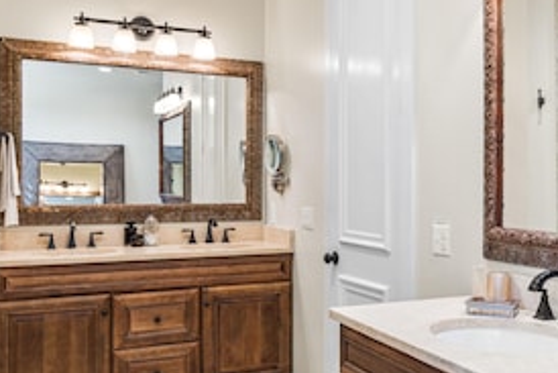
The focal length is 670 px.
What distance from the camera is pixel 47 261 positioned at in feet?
11.7

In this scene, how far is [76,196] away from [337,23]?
73.0 inches

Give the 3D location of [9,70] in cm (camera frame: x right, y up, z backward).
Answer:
(-143, 63, -404)

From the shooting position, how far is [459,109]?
2.35 metres

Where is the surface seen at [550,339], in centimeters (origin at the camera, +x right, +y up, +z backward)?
(73, -42, -172)

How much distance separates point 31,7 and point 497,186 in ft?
9.82

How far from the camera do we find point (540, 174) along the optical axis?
1945 mm

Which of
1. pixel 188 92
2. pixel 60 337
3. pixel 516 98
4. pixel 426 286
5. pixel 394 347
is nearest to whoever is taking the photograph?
pixel 394 347

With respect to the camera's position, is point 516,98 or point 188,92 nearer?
point 516,98

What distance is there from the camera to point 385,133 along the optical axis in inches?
114

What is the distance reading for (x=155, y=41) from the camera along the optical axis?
4263 mm

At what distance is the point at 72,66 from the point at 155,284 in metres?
1.38

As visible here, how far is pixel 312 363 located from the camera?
3.68 m

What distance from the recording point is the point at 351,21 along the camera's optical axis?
3219 millimetres

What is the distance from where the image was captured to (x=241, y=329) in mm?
3897

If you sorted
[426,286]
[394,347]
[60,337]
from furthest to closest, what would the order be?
[60,337] → [426,286] → [394,347]

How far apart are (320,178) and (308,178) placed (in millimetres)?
190

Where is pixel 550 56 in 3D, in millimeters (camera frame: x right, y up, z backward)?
(813, 392, -1912)

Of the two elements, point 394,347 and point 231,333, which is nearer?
point 394,347

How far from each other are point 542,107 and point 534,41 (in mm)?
209

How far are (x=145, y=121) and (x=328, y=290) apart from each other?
1.60m

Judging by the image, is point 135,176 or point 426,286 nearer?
point 426,286

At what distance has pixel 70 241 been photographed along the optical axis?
4097 mm
